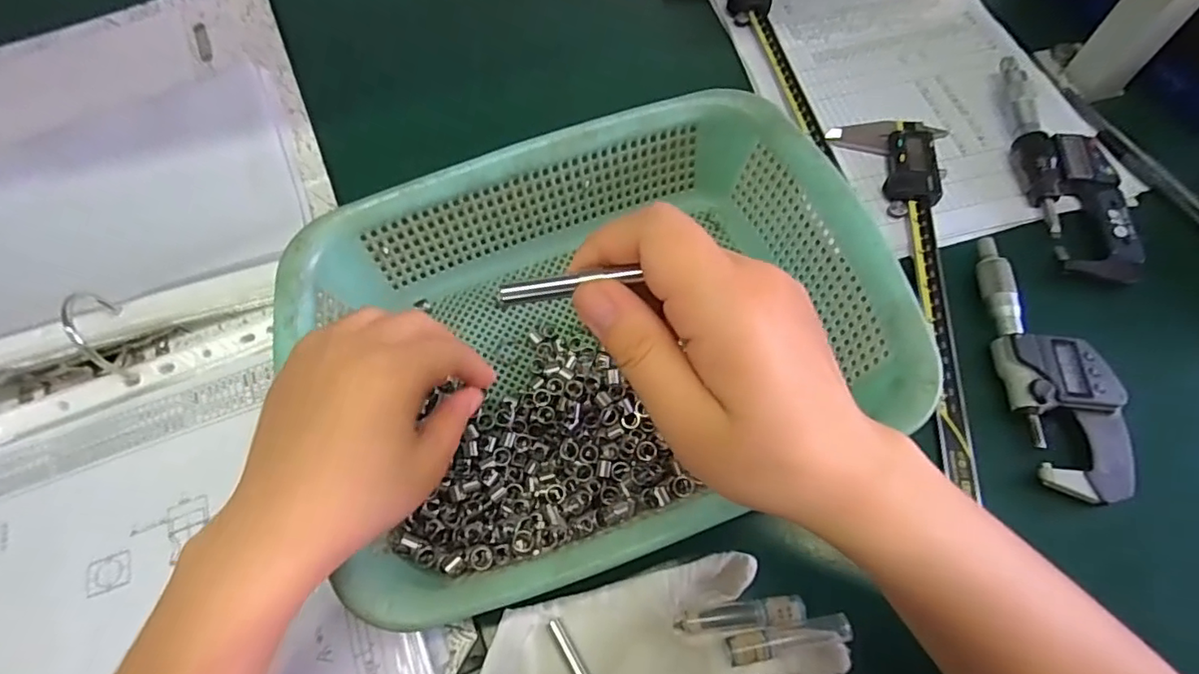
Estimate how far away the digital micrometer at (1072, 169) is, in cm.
38.9
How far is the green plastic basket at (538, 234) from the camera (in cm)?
31.1
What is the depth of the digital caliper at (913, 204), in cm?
37.0
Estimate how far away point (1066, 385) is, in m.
0.32
